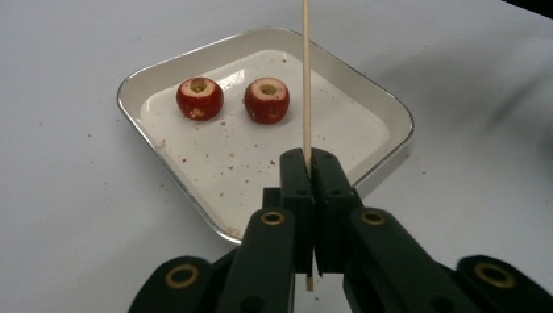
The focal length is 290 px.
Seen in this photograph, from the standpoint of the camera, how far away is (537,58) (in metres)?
0.29

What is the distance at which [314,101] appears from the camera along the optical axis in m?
0.21

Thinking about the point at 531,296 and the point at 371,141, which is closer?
the point at 531,296

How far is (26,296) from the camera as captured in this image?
119 millimetres

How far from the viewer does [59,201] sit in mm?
146

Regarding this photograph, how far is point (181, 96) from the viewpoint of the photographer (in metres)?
0.18

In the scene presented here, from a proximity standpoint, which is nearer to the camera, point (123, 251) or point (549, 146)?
point (123, 251)

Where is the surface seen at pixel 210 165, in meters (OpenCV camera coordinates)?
(-0.039, 0.005, 0.166)

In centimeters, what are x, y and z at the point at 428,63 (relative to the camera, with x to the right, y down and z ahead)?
(14.2, -8.7, 26.4)

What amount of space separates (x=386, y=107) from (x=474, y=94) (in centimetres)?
10.2

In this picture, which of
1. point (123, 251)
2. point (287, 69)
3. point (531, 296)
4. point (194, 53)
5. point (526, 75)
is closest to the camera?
point (531, 296)

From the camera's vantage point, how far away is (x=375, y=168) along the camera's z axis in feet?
0.52

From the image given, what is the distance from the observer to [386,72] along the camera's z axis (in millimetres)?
248

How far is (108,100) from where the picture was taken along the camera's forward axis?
0.636ft

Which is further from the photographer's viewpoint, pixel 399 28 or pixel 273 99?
pixel 399 28

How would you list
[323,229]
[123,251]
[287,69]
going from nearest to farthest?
[323,229], [123,251], [287,69]

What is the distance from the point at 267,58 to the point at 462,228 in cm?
18.3

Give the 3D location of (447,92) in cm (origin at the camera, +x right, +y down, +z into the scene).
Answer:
(14.4, -5.4, 23.9)

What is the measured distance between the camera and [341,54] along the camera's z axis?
0.850ft

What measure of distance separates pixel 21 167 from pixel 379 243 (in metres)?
0.19

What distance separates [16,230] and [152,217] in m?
0.06

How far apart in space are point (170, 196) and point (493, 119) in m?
0.24
